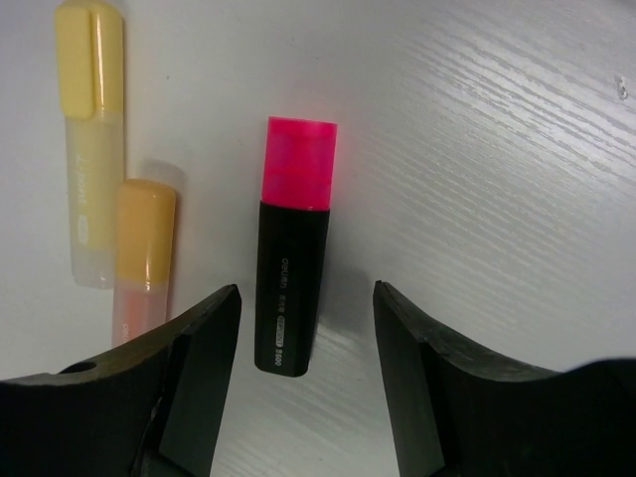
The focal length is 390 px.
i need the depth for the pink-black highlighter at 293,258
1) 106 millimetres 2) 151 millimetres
2) 151 millimetres
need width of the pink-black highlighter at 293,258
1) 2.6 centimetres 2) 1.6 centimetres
1) 2.6 centimetres
